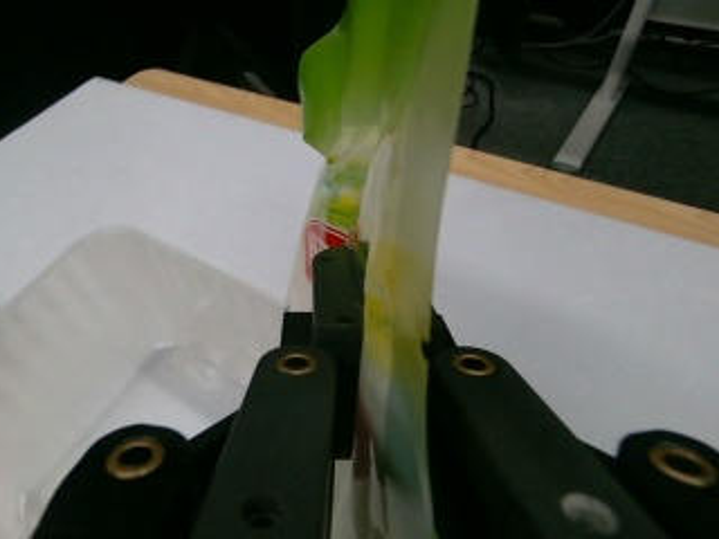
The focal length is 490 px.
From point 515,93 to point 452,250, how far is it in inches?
57.66

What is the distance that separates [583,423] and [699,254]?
14.4 centimetres

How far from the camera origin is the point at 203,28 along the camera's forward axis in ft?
4.18

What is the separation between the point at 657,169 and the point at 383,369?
1514mm

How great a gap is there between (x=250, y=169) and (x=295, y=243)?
0.312ft

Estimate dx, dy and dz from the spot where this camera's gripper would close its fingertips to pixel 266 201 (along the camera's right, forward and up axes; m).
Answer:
(-0.070, 0.258, 0.059)

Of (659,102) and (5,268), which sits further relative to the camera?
(659,102)

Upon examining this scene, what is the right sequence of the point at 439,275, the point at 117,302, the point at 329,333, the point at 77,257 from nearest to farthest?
the point at 329,333 < the point at 77,257 < the point at 117,302 < the point at 439,275

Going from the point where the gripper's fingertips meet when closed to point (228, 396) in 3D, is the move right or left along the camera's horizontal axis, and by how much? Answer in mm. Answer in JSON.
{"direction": "left", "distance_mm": 73}

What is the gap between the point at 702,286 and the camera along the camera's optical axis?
304 millimetres

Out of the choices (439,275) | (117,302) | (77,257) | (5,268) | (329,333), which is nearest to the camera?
(329,333)

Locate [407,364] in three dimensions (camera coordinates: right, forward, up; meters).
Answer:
(0.008, 0.080, -0.015)

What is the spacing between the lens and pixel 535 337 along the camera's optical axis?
28.7 cm

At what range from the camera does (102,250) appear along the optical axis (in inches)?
9.08

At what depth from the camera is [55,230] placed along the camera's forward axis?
364mm

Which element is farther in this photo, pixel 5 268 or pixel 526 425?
pixel 5 268

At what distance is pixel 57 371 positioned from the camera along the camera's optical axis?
0.23 metres

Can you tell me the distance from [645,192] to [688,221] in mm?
1075

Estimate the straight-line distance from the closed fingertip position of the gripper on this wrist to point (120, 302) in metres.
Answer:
0.19

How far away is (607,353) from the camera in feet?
0.92

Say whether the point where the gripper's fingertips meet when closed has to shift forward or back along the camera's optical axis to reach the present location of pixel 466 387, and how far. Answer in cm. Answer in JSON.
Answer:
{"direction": "back", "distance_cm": 4.2}

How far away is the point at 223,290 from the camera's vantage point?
0.22 meters

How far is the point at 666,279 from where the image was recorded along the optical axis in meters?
0.31

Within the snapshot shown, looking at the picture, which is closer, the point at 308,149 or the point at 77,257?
the point at 77,257

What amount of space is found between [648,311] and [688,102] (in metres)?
1.56

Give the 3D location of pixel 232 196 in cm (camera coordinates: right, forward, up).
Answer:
(-10.0, 37.6, 5.7)

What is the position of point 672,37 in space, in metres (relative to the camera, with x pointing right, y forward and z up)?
(1.044, 1.735, 0.782)
